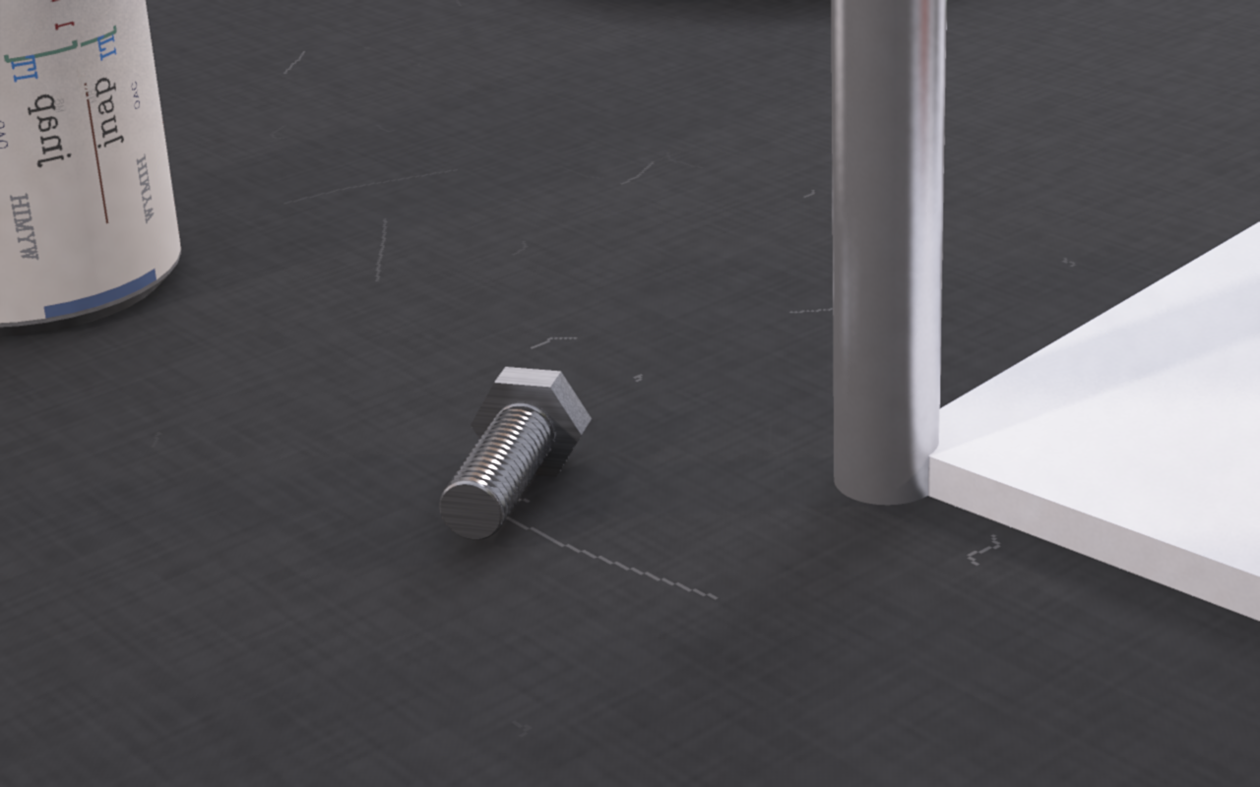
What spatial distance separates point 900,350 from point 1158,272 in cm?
12.3

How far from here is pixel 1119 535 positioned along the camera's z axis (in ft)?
1.256

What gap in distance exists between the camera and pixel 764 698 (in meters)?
0.355

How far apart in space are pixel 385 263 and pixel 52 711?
18.2 centimetres

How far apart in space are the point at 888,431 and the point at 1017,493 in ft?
0.082

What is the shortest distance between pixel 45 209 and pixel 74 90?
0.085ft

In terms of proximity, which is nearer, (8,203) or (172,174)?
(8,203)

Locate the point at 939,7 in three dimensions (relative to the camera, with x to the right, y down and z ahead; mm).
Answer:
(51, -63, 372)

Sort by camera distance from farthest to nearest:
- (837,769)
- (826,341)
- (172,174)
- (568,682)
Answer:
(172,174)
(826,341)
(568,682)
(837,769)

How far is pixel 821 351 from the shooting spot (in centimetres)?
46.7

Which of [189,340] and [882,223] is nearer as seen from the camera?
[882,223]

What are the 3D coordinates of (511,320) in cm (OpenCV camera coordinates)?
(-2.5, -1.6, 48.8)

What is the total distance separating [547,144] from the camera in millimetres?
586

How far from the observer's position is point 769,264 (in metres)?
0.509

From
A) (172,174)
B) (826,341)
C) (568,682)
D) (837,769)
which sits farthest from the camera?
(172,174)

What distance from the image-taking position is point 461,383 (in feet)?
1.514

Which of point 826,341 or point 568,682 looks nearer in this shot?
point 568,682

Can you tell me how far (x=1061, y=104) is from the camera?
1.953 ft

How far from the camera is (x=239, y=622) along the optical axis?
382 millimetres

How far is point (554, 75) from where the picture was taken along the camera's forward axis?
25.04 inches

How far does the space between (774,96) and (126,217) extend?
0.195 meters

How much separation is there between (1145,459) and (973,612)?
5.0 centimetres

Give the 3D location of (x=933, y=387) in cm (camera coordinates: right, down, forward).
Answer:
(5.4, -0.1, 40.2)
